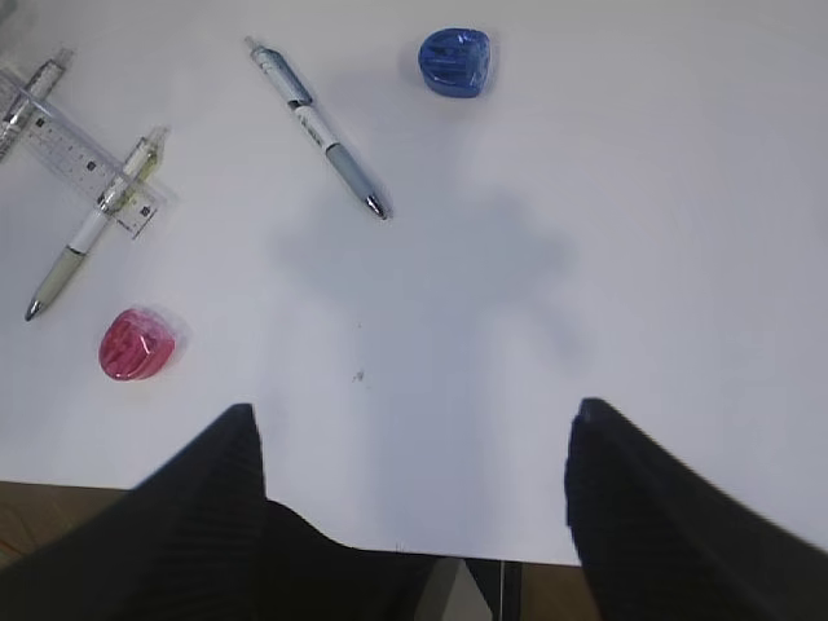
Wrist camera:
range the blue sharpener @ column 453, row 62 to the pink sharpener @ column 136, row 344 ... 25 cm
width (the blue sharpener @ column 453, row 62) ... 4 cm
